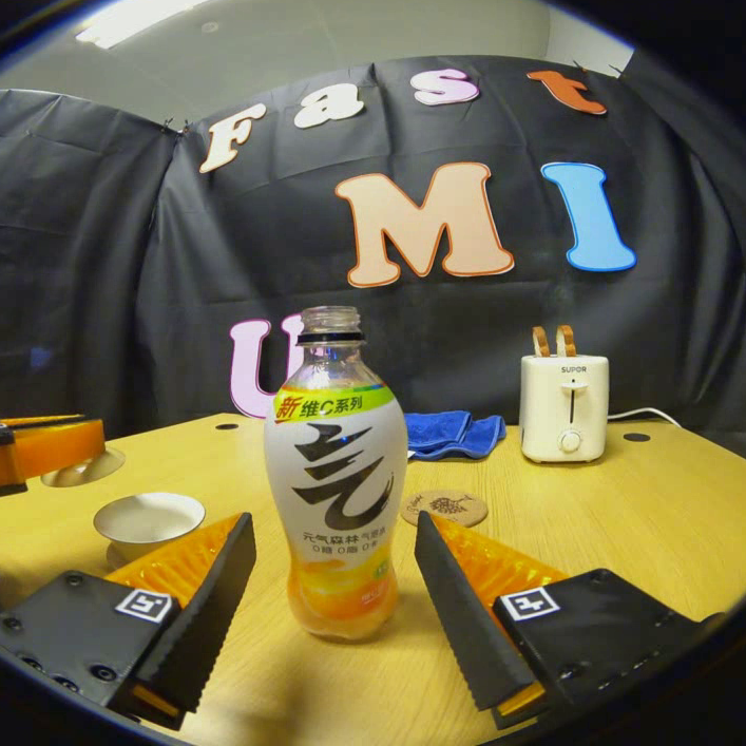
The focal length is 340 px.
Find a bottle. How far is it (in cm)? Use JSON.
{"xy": [333, 433], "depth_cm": 12.4}
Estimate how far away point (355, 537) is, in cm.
13.3
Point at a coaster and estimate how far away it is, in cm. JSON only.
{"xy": [451, 504], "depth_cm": 34.7}
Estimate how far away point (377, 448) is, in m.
0.13
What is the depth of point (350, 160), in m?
0.85
